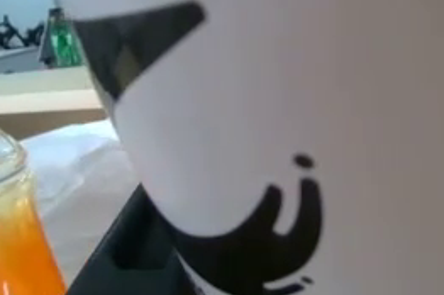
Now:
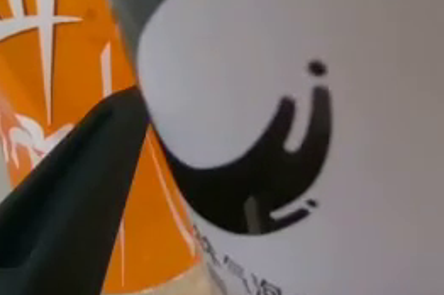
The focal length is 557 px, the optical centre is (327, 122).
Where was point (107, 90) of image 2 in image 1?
out of view
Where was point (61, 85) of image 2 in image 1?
out of view
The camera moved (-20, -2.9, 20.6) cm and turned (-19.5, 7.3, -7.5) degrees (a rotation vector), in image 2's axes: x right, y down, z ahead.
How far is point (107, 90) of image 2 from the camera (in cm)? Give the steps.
Same point in image 1: out of view, so can't triangulate
Estimated depth ~ 12.5 cm
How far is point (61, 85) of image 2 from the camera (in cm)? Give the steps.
Same point in image 1: out of view, so can't triangulate
Estimated depth ~ 12.1 cm
